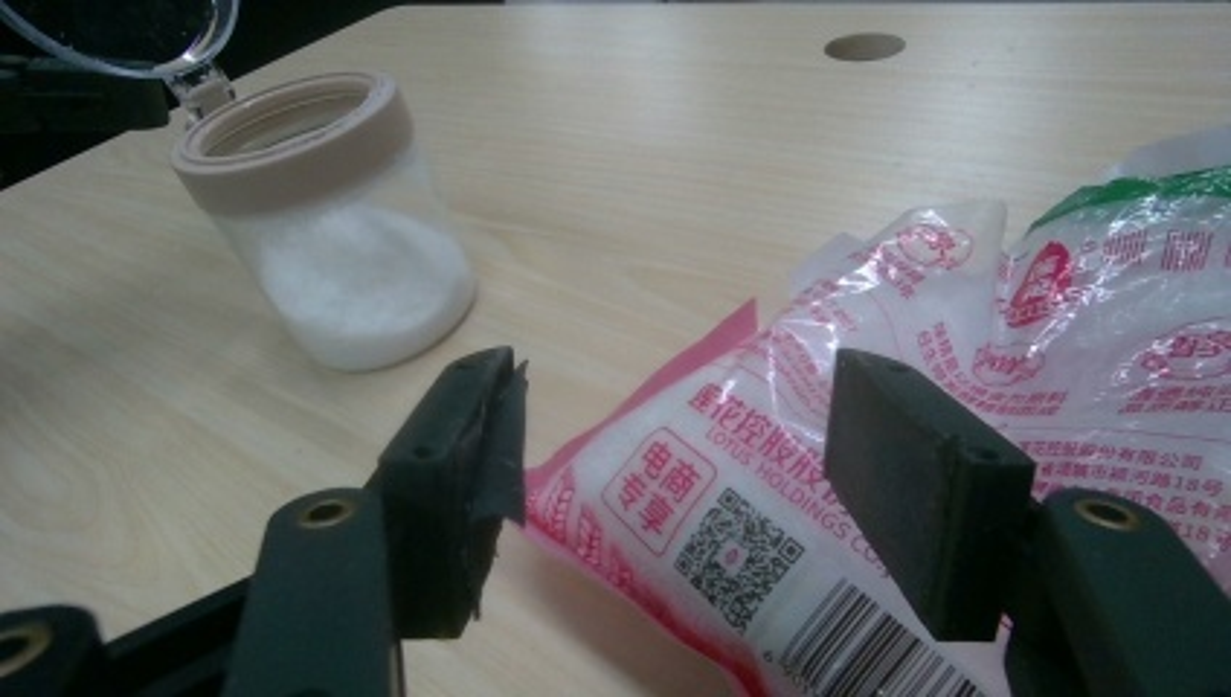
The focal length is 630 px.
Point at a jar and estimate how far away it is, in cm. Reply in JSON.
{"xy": [300, 166], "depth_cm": 19.1}
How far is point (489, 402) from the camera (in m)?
0.09
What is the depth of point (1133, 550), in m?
0.06
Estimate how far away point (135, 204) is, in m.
0.41
